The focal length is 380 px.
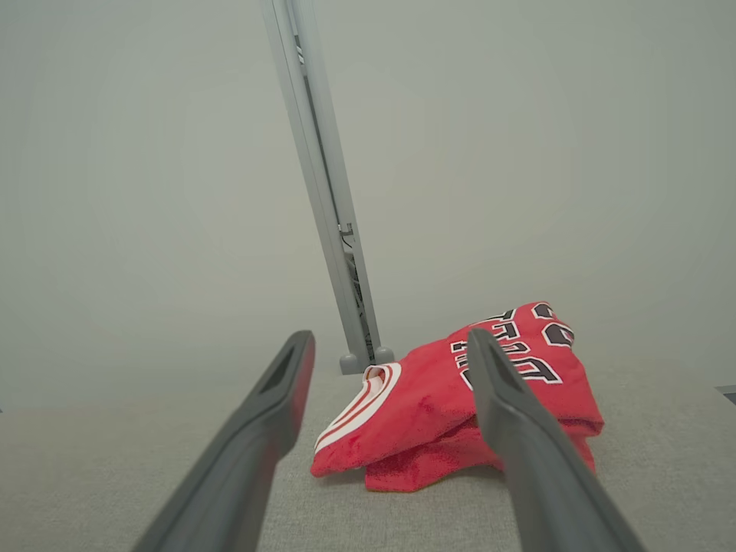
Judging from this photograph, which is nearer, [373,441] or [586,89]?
[373,441]

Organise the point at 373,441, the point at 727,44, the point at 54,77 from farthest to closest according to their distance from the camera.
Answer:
1. the point at 54,77
2. the point at 727,44
3. the point at 373,441

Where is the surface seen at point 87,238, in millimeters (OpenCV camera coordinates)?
(-577, -76, 801)

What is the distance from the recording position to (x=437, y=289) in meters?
0.730

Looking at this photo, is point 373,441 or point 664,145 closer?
point 373,441

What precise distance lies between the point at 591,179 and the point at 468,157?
21.1cm

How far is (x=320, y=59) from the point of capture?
25.51 inches

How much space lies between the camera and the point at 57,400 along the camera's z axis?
0.941 metres

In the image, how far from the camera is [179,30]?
2.171 feet

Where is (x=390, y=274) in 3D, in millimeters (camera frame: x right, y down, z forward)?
(44, -3, 737)

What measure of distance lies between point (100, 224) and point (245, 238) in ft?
1.005

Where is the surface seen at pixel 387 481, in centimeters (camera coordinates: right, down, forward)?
(1.5, 15.9, 28.0)

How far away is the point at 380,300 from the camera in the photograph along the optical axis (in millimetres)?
755

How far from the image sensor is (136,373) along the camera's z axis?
883mm

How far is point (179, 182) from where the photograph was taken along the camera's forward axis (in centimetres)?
74.1

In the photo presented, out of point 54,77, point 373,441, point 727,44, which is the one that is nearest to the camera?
point 373,441

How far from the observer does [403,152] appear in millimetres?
668

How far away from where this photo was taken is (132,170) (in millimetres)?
747

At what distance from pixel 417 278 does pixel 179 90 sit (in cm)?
53.7

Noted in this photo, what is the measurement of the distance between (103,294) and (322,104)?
2.026 ft

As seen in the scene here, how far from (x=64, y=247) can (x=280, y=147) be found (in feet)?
1.713

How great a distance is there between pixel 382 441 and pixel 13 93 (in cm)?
92.3

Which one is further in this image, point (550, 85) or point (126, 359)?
point (126, 359)
